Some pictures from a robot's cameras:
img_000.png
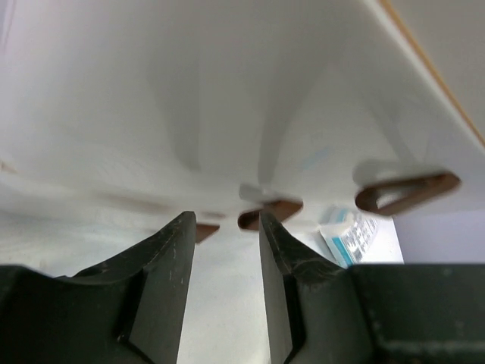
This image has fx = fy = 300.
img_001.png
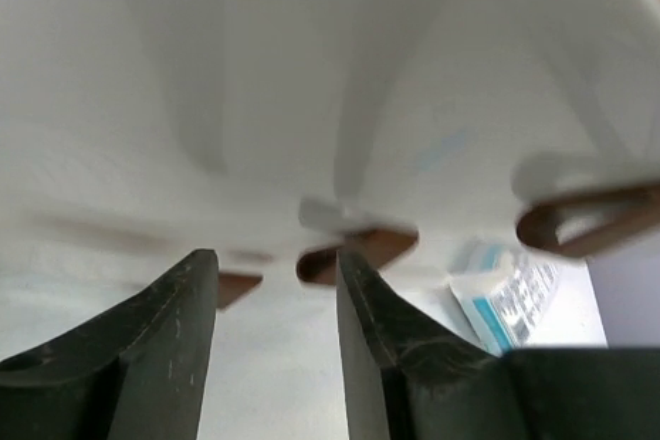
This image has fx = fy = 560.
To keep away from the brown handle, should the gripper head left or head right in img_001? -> left
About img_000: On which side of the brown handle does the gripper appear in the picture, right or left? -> left
